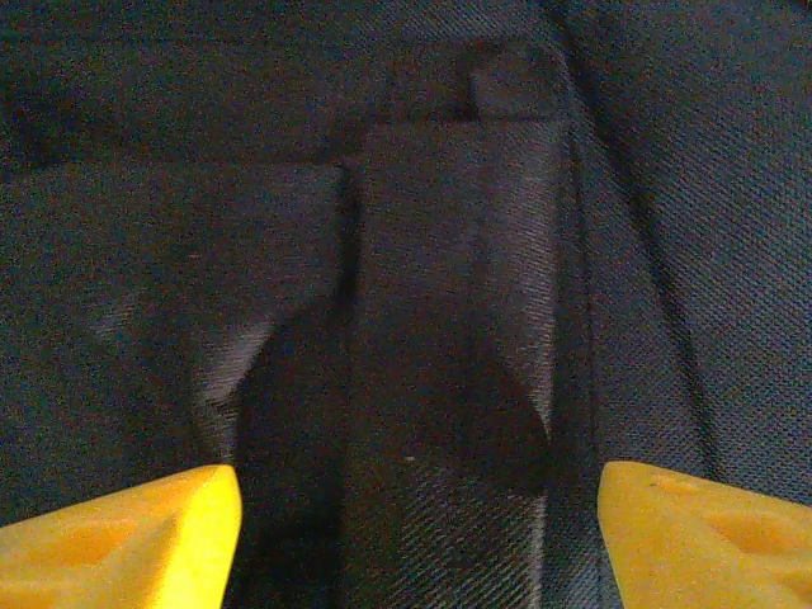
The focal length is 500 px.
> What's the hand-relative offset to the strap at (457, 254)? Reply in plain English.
Travel 7 millimeters to the right, 38 millimeters up and 24 millimeters forward.
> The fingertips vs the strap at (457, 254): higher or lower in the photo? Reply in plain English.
The fingertips are lower in the photo.
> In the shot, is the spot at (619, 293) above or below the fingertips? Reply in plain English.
The spot at (619, 293) appears above the fingertips in the shot.
